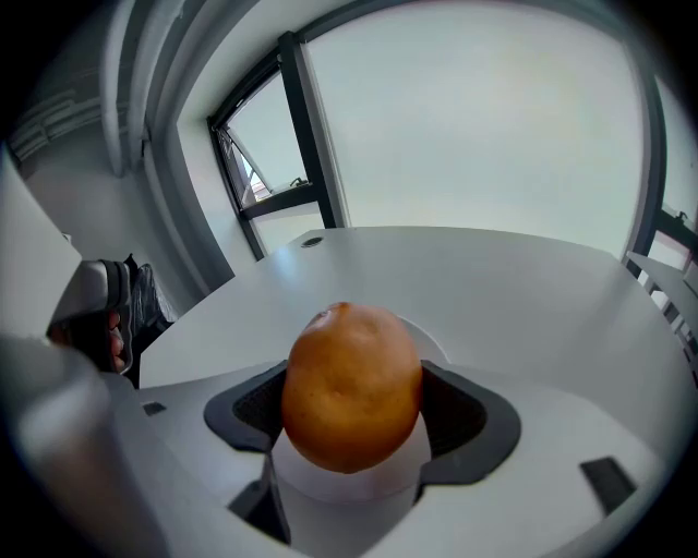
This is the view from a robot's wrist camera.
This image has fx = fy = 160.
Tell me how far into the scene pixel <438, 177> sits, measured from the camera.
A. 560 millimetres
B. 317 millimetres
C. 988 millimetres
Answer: A
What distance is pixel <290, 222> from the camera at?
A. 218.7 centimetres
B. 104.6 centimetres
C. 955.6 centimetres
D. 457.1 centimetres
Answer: B
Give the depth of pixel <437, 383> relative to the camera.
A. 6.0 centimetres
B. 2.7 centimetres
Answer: A
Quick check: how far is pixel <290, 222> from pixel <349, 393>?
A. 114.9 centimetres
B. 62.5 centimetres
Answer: A
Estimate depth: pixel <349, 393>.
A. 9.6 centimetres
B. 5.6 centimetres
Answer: B
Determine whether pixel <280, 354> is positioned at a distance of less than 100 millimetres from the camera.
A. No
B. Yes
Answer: A
